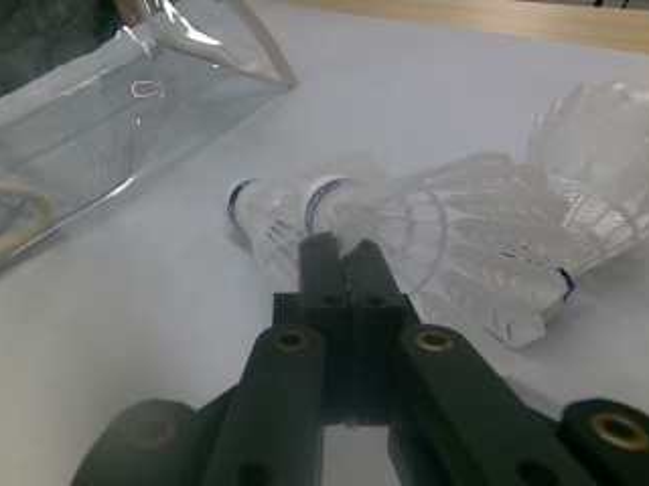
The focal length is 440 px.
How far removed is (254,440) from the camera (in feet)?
0.16

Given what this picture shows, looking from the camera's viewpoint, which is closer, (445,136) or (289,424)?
(289,424)

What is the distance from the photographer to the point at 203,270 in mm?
205

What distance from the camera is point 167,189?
0.837 ft

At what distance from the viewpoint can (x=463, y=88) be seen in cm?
26.8

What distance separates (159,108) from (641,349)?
322mm

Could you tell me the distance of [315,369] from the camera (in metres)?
0.06

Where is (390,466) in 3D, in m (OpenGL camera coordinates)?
(0.020, -0.069, -0.136)

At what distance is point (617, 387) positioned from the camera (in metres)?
0.14

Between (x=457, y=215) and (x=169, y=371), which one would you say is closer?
(x=457, y=215)

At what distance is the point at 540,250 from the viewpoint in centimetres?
12.0

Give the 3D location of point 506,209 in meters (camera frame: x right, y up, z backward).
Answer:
(0.048, 0.009, -0.120)

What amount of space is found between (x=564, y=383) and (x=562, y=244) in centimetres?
5.1

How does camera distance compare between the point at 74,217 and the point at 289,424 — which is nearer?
the point at 289,424

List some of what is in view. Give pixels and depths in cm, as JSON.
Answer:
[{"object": "white feathered shuttlecocks", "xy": [433, 229], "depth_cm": 12.6}]

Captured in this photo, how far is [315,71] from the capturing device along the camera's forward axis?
319mm

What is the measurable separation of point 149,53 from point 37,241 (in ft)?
0.82

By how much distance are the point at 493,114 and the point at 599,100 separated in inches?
3.91
